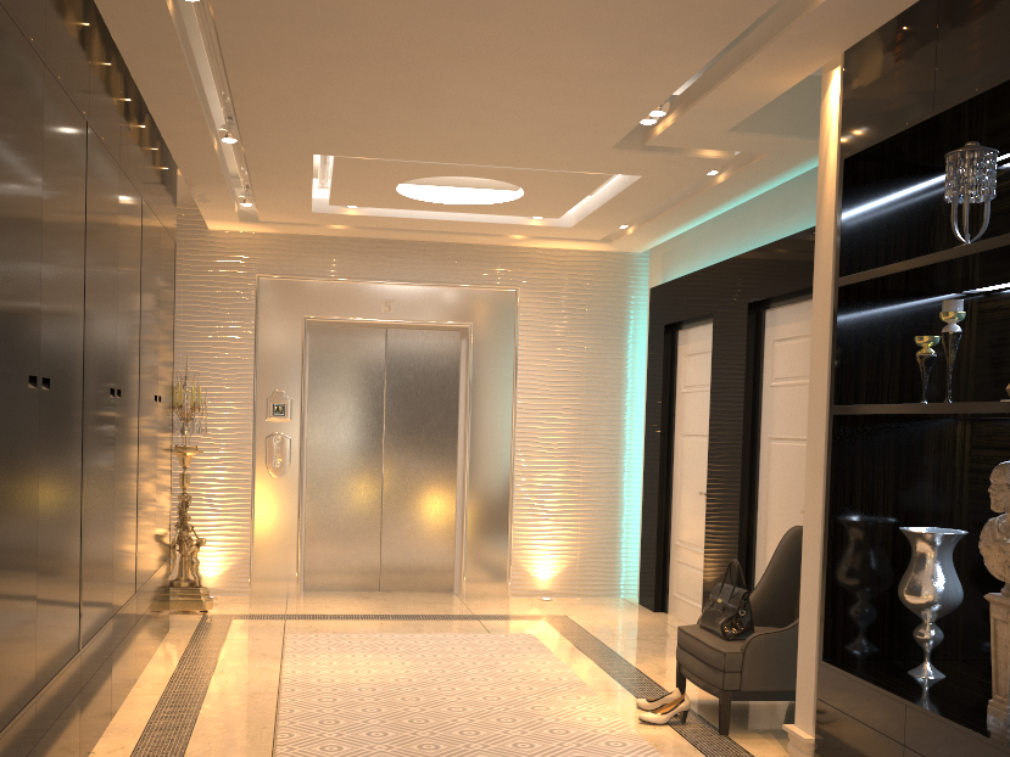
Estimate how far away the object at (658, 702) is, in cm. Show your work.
Endpoints: (637, 708), (684, 694)
Actual size ~ 22.4 cm
Size in pixels = sqrt((684 - 637)**2 + (708 - 694)**2) = 49 px
Focal length ~ 1080 px
Depth = focal length * actual size / size in pixels = 1080 * 22.4 / 49 = 493.7 cm
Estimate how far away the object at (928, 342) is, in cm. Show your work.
Endpoints: (944, 299), (926, 403)
Actual size ~ 35.8 cm
Size in pixels = sqrt((944 - 926)**2 + (403 - 299)**2) = 106 px
Depth = focal length * actual size / size in pixels = 1080 * 35.8 / 106 = 364.8 cm
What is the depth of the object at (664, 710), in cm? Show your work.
Endpoints: (637, 712), (689, 709)
Actual size ~ 23.0 cm
Size in pixels = sqrt((689 - 637)**2 + (712 - 709)**2) = 52 px
Depth = focal length * actual size / size in pixels = 1080 * 23.0 / 52 = 477.7 cm
